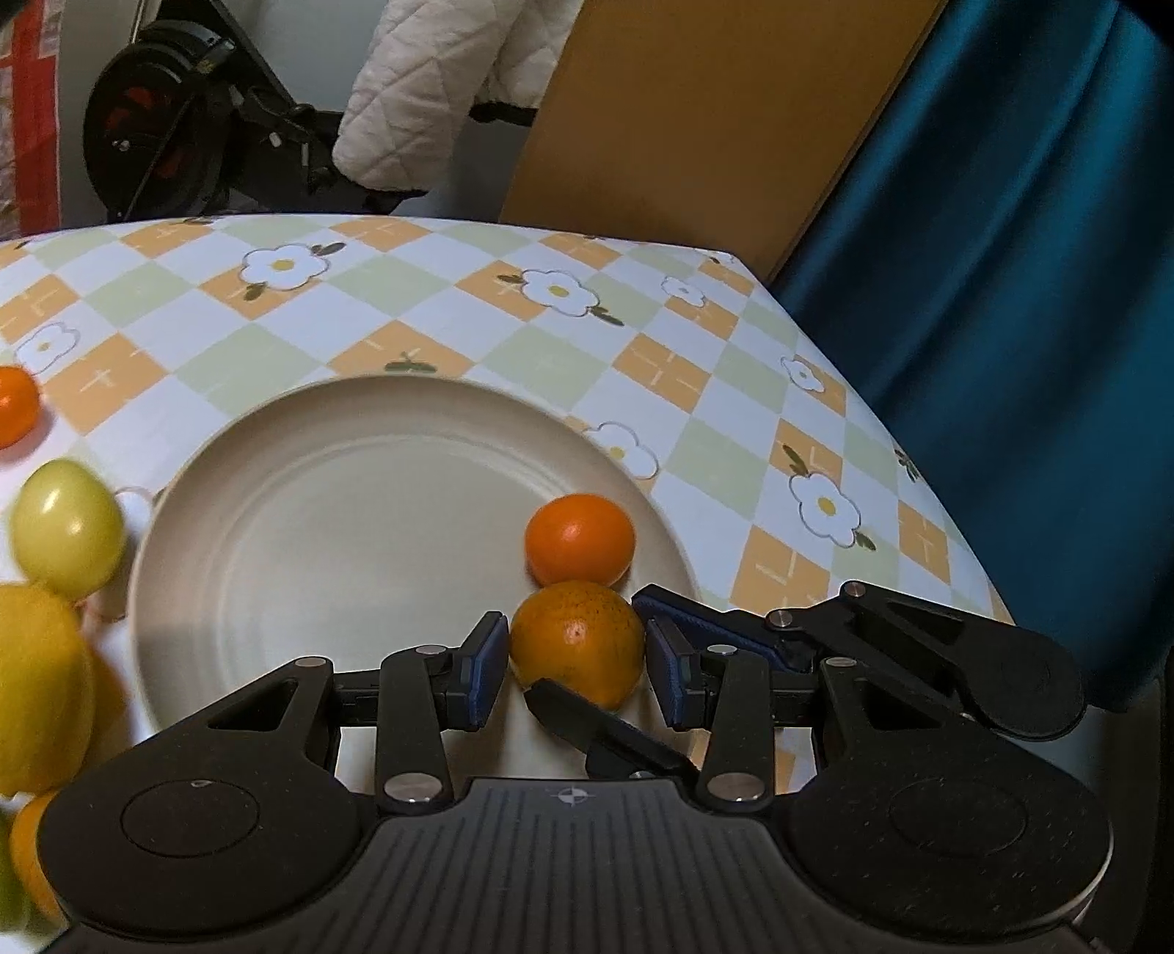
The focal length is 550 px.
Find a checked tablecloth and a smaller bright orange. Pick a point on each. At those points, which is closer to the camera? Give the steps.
Checked tablecloth: at (733, 381), depth ≈ 35.2 cm
Smaller bright orange: at (579, 541), depth ≈ 18.3 cm
Depths: 18.3 < 35.2
Closer: smaller bright orange
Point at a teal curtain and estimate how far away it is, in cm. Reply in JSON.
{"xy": [1013, 293], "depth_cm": 36.4}
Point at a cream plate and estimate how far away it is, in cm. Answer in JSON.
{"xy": [329, 513], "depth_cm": 18.9}
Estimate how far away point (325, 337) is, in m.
0.250
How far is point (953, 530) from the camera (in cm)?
35.4
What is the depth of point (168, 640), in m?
0.129
